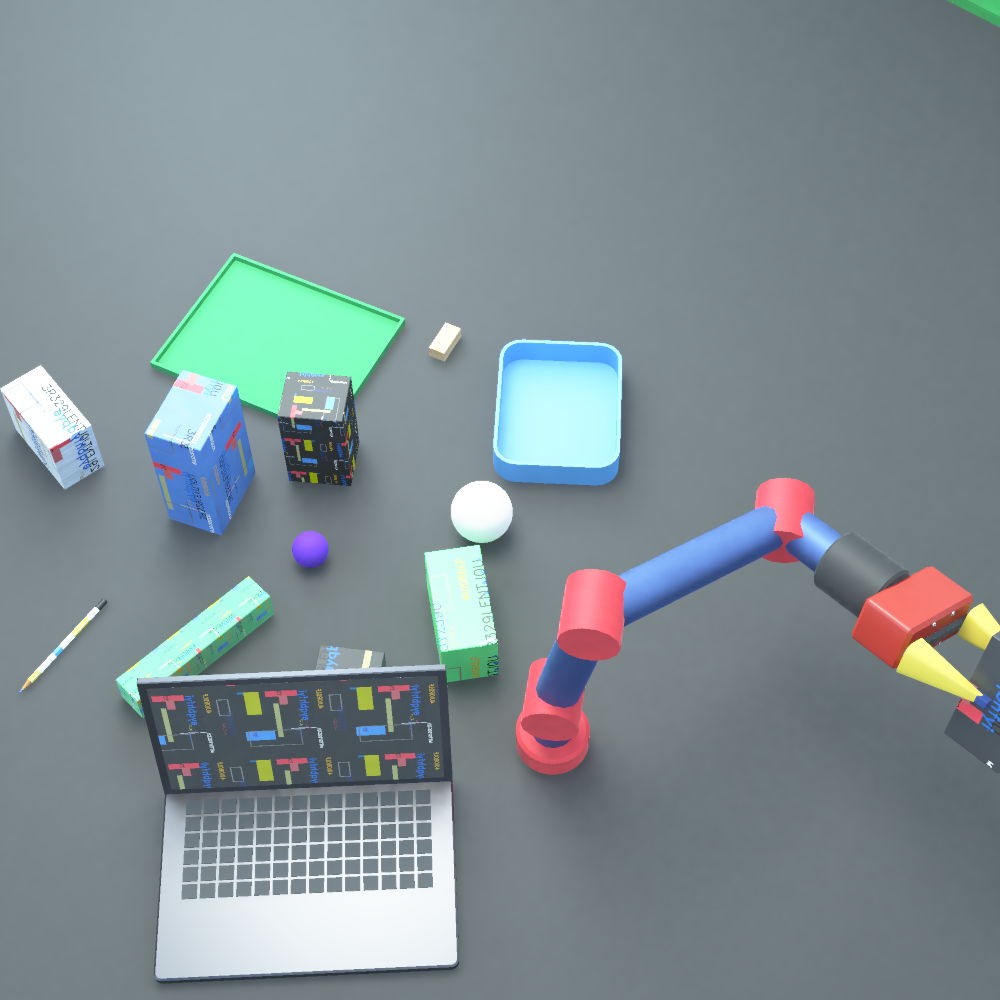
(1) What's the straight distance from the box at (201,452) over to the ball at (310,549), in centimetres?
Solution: 18 cm
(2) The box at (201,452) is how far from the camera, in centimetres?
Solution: 198 cm
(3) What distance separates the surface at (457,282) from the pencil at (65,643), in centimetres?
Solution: 70 cm
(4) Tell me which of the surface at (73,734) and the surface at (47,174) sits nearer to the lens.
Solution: the surface at (73,734)
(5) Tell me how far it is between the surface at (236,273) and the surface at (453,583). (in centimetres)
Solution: 60 cm
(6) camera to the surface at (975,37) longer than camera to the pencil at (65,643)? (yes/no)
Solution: yes
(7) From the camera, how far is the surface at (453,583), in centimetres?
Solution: 200 cm
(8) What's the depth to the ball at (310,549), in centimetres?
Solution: 206 cm
